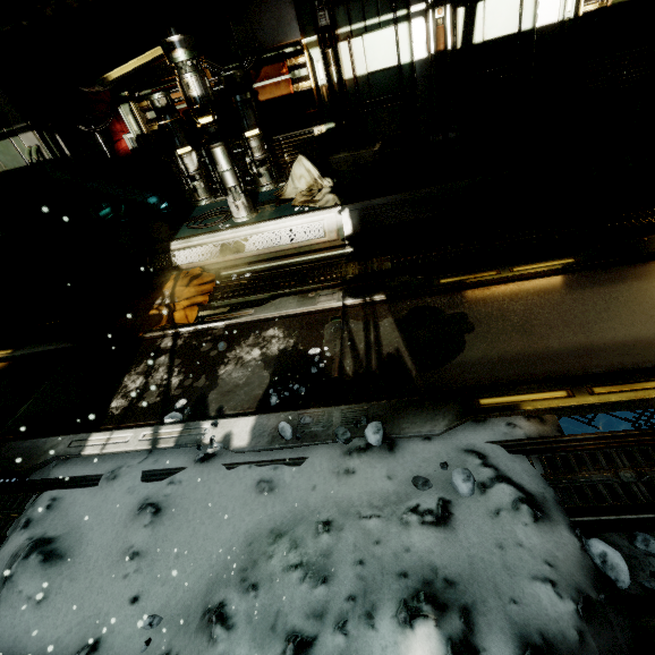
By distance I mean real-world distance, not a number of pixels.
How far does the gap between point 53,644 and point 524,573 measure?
254cm

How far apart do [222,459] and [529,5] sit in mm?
7278

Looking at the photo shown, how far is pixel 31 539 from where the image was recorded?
8.53 ft

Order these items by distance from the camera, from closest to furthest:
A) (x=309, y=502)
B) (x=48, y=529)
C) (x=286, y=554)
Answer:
(x=286, y=554), (x=309, y=502), (x=48, y=529)

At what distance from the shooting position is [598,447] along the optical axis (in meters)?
2.21

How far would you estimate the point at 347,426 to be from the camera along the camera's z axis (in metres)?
2.78

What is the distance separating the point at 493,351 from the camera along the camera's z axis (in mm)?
3075

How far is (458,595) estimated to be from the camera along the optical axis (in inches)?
62.2

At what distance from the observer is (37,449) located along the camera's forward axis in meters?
3.43

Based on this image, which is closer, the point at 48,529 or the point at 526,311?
the point at 48,529

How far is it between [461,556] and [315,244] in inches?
176

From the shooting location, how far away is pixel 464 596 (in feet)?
5.17

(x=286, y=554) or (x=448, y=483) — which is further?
(x=448, y=483)

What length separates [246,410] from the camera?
3234 millimetres

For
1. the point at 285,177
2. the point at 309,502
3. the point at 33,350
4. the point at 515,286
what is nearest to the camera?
the point at 309,502

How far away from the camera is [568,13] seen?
527 cm

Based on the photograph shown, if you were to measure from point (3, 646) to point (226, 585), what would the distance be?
1.35 meters

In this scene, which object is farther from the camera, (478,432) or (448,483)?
(478,432)

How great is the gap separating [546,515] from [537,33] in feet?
22.2

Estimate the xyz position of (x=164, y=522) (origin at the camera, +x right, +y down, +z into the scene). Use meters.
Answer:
(-1.11, 1.34, 2.49)

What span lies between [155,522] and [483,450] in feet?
7.44

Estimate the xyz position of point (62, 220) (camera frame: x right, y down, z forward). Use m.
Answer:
(-5.67, -2.29, 7.92)

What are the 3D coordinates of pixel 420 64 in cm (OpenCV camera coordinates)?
(149, -418, 577)
